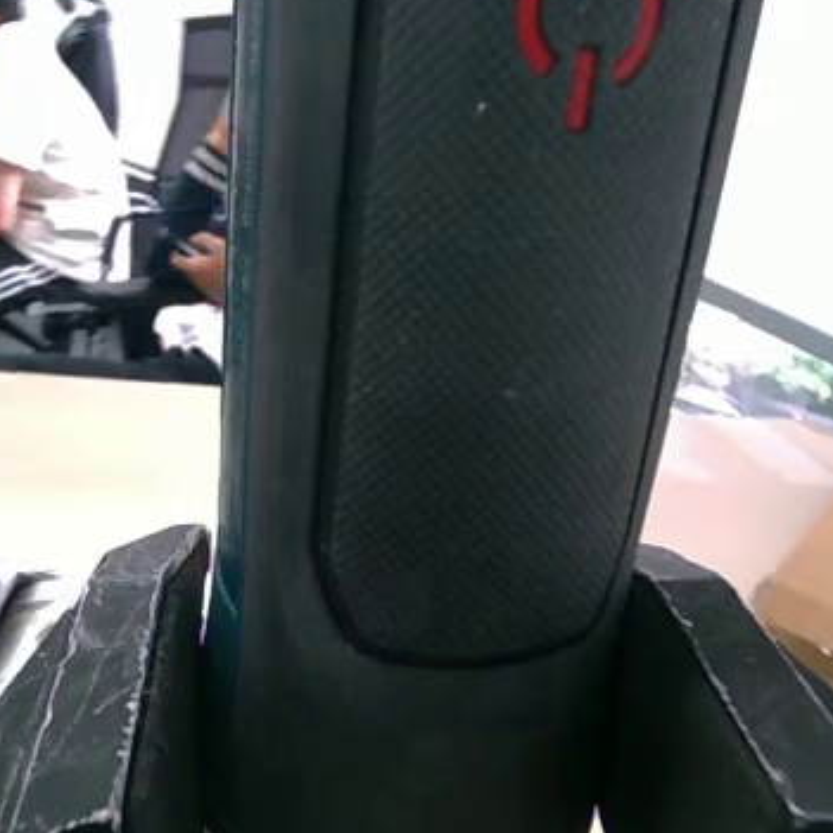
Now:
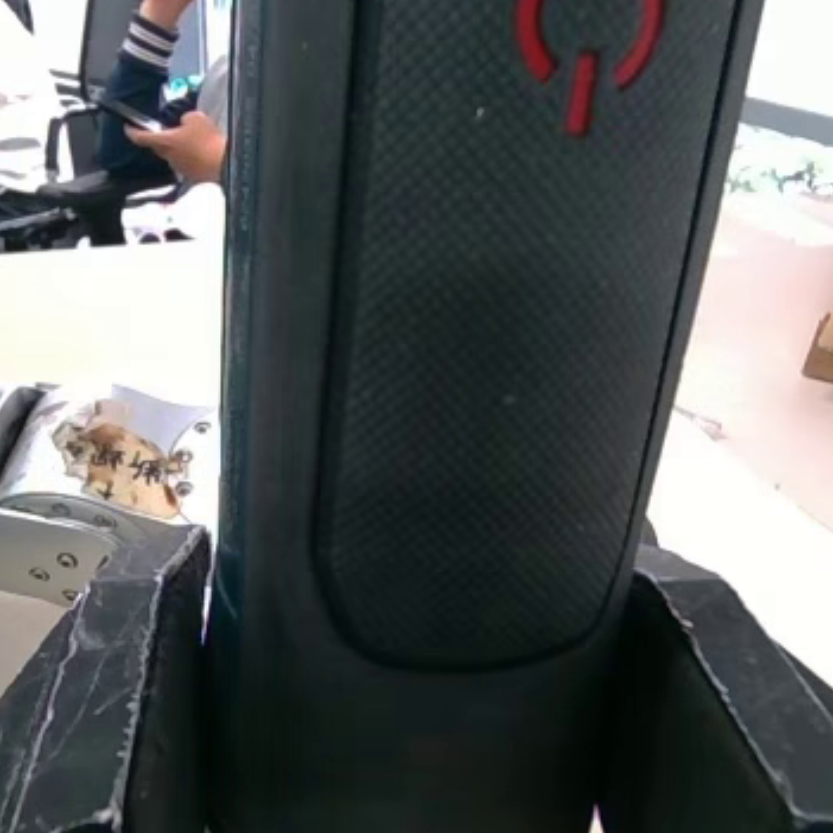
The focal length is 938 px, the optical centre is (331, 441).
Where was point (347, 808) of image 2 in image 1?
on the gripper
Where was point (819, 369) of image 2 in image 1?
hidden
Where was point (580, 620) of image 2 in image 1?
on the gripper
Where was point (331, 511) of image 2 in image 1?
on the gripper
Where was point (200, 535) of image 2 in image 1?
on the gripper
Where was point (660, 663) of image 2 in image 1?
on the gripper
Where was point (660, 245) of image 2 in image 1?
on the gripper
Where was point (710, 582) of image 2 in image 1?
on the gripper
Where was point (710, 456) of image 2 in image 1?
hidden
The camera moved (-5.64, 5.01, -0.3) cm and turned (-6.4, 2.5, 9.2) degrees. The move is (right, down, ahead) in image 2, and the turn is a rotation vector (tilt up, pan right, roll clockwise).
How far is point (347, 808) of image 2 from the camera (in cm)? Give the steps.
Same point in image 1: it moves with the camera, so can't triangulate
Estimated depth ≈ 7.4 cm
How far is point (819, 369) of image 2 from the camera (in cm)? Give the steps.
Same point in image 1: hidden, so can't triangulate
Estimated depth ≈ 50.0 cm
